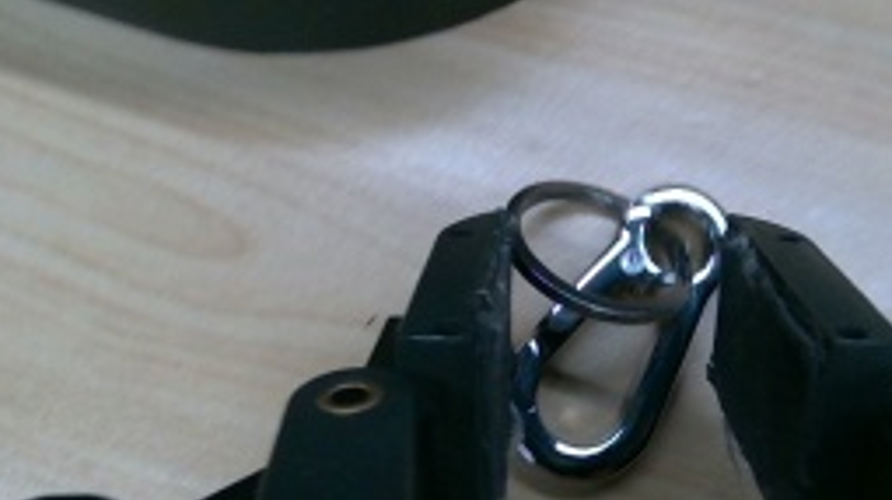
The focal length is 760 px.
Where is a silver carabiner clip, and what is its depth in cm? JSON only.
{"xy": [673, 288], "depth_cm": 10.0}
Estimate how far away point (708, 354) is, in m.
0.100
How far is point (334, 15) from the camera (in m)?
0.123
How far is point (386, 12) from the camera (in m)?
0.124
